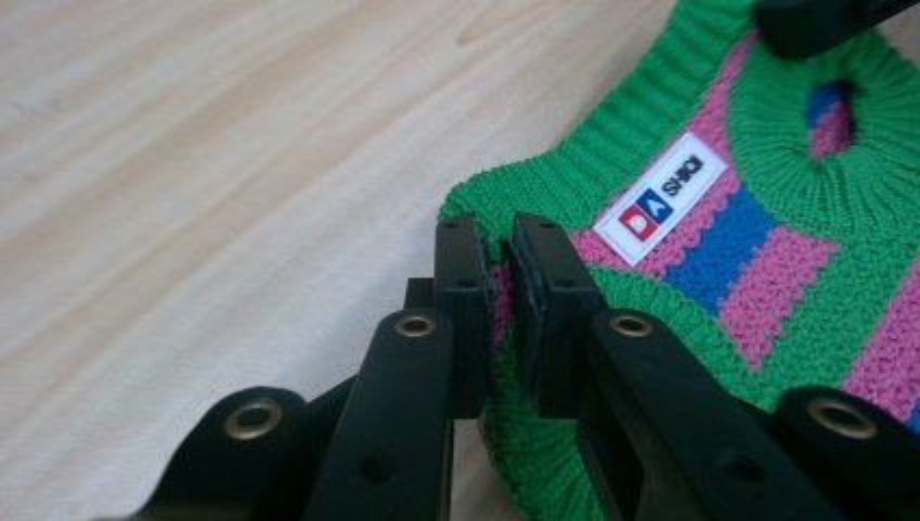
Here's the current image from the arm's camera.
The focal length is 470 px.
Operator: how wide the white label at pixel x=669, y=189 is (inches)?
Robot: 0.5 in
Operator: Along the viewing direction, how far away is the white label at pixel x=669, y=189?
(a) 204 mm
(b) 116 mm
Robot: (b) 116 mm
